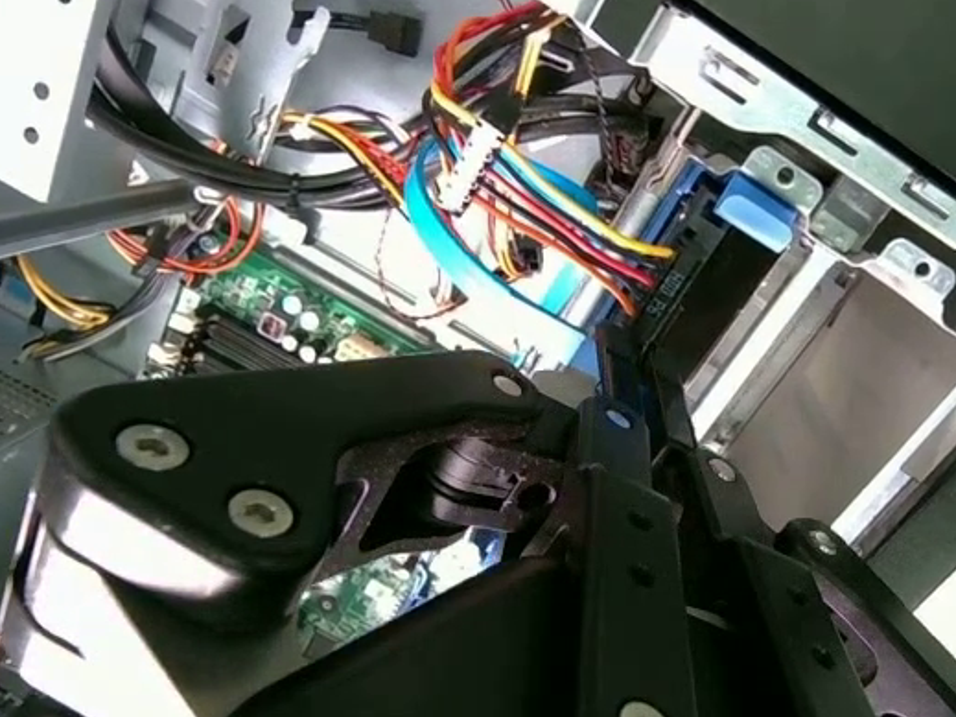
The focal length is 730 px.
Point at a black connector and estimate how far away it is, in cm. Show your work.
Position in the image: (398, 32)
Endpoints: (367, 26), (420, 39)
Span in the image = sqrt((420 - 367)^2 + (39 - 26)^2) = 55 px
Actual span ≈ 2.1 cm
Depth = focal length * actual span / span in the image = 730 * 2.1 / 55 = 27.9 cm
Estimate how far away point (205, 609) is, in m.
0.068
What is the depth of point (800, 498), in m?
0.247
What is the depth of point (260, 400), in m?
0.084
